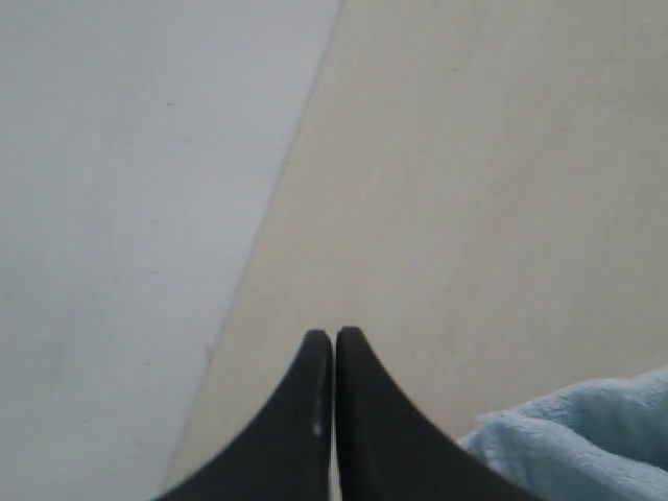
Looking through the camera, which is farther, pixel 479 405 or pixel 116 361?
pixel 116 361

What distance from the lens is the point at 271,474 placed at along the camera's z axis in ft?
0.202

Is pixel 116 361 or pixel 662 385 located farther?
pixel 116 361

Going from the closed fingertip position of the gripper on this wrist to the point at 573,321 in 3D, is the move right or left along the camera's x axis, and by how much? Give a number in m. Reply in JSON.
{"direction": "right", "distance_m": 0.127}

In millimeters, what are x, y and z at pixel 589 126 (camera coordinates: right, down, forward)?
(142, -56, 288)

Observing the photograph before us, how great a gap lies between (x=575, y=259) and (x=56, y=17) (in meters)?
0.360

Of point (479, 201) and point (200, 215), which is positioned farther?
point (200, 215)

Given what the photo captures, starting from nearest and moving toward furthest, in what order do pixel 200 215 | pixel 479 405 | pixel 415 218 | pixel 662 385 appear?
pixel 662 385
pixel 479 405
pixel 415 218
pixel 200 215

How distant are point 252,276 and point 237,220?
0.215 ft

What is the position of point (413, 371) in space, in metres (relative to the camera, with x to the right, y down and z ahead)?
(0.054, 0.095, 0.345)

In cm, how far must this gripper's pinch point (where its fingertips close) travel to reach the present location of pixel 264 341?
37.7

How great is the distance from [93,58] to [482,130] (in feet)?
0.906

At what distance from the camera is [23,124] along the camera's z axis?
0.363 meters

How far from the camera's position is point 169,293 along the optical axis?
481 mm

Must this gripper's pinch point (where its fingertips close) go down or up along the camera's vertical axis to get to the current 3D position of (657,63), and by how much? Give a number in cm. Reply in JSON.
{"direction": "up", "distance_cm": 11.7}

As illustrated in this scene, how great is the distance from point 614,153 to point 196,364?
42.7 cm

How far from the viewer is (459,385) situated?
12.44 inches

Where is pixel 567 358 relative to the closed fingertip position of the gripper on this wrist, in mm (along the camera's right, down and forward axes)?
(123, 36, 151)

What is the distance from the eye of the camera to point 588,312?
0.878 feet

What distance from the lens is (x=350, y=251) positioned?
41.8cm

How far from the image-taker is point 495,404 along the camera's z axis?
29.6 cm

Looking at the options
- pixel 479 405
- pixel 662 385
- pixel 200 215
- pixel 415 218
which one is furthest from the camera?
pixel 200 215

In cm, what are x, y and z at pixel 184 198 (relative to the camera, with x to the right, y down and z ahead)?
(-12.9, -2.6, 44.9)

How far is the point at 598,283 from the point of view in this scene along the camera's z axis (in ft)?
0.876

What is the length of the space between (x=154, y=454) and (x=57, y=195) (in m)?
0.308

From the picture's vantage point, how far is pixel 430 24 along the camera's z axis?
0.401 metres

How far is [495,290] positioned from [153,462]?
43.3cm
